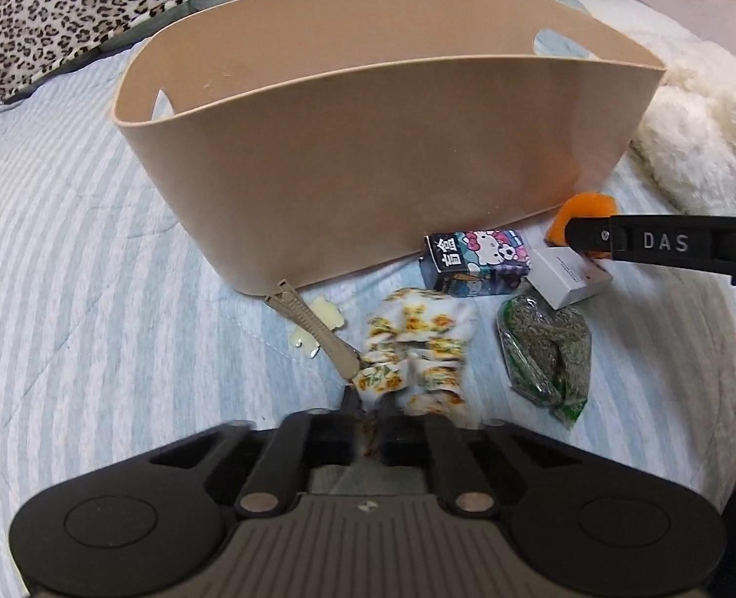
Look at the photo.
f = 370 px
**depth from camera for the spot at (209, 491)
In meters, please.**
That's 0.062 m.

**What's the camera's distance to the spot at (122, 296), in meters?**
Maybe 0.185 m.

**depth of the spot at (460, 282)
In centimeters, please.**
Around 17.2 cm.

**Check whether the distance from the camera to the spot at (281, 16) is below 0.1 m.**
No

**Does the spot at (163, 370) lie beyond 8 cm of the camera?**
Yes

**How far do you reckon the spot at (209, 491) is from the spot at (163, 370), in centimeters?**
Roughly 12.4 cm.

